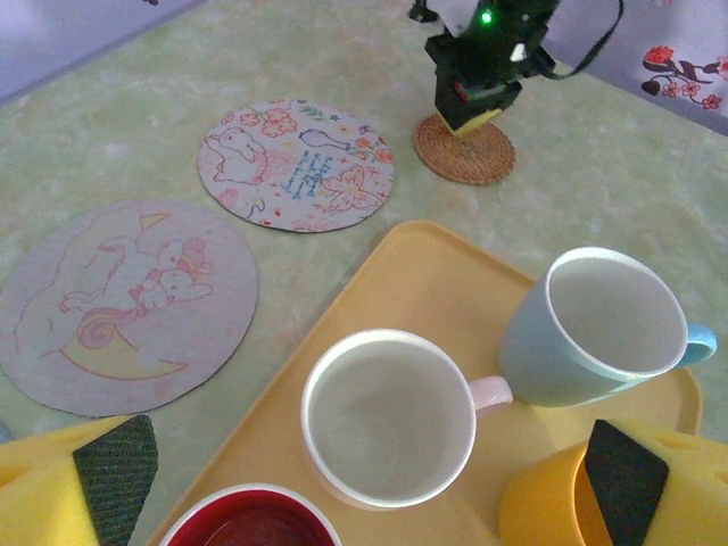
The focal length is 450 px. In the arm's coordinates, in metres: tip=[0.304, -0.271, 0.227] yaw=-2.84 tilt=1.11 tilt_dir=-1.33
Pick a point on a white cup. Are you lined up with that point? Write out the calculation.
White cup: at (387, 415)
Spot straight below the gripper: (339, 488)
Offset right in the image ~ 0.034 m
Offset up in the image ~ 0.059 m
Image right, in the arm's axes = (cos(yaw), sin(yaw)) = (cos(-2.84), sin(-2.84)) = (-0.955, -0.297)
Image up, in the arm's axes = (-sin(yaw), cos(yaw)) = (0.297, -0.955)
Move = offset right * image right + offset up * image up = 0.034 * (-0.955, -0.297) + 0.059 * (0.297, -0.955) = (-0.015, -0.066) m
New position = tip + move = (0.304, -0.271) + (-0.015, -0.066) = (0.289, -0.337) m
Distance to move = sqrt((-0.015)**2 + (-0.066)**2) = 0.068 m
Lined up (within 0.02 m)? 0.068 >= 0.02, so no
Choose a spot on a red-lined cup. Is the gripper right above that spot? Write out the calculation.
Red-lined cup: at (245, 529)
Spot straight below the gripper: (339, 488)
Offset right in the image ~ -0.048 m
Offset up in the image ~ -0.010 m
Image right, in the arm's axes = (cos(yaw), sin(yaw)) = (cos(-2.84), sin(-2.84)) = (-0.955, -0.297)
Image up, in the arm's axes = (-sin(yaw), cos(yaw)) = (0.297, -0.955)
Move = offset right * image right + offset up * image up = -0.048 * (-0.955, -0.297) + (-0.010) * (0.297, -0.955) = (0.043, 0.024) m
New position = tip + move = (0.304, -0.271) + (0.043, 0.024) = (0.347, -0.247) m
Distance to move = sqrt(0.043**2 + 0.024**2) = 0.049 m
Lined up (within 0.02 m)? 0.049 >= 0.02, so no
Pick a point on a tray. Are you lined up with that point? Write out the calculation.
Tray: at (421, 274)
Spot straight below the gripper: (339, 488)
Offset right in the image ~ 0.066 m
Offset up in the image ~ 0.177 m
Image right, in the arm's axes = (cos(yaw), sin(yaw)) = (cos(-2.84), sin(-2.84)) = (-0.955, -0.297)
Image up, in the arm's axes = (-sin(yaw), cos(yaw)) = (0.297, -0.955)
Move = offset right * image right + offset up * image up = 0.066 * (-0.955, -0.297) + 0.177 * (0.297, -0.955) = (-0.010, -0.189) m
New position = tip + move = (0.304, -0.271) + (-0.010, -0.189) = (0.294, -0.460) m
Distance to move = sqrt((-0.010)**2 + (-0.189)**2) = 0.189 m
Lined up (within 0.02 m)? 0.189 >= 0.02, so no
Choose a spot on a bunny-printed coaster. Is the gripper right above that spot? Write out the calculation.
Bunny-printed coaster: at (298, 163)
Spot straight below the gripper: (339, 488)
Offset right in the image ~ -0.046 m
Offset up in the image ~ 0.293 m
Image right, in the arm's axes = (cos(yaw), sin(yaw)) = (cos(-2.84), sin(-2.84)) = (-0.955, -0.297)
Image up, in the arm's axes = (-sin(yaw), cos(yaw)) = (0.297, -0.955)
Move = offset right * image right + offset up * image up = -0.046 * (-0.955, -0.297) + 0.293 * (0.297, -0.955) = (0.131, -0.266) m
New position = tip + move = (0.304, -0.271) + (0.131, -0.266) = (0.435, -0.537) m
Distance to move = sqrt(0.131**2 + (-0.266)**2) = 0.297 m
Lined up (within 0.02 m)? 0.297 >= 0.02, so no
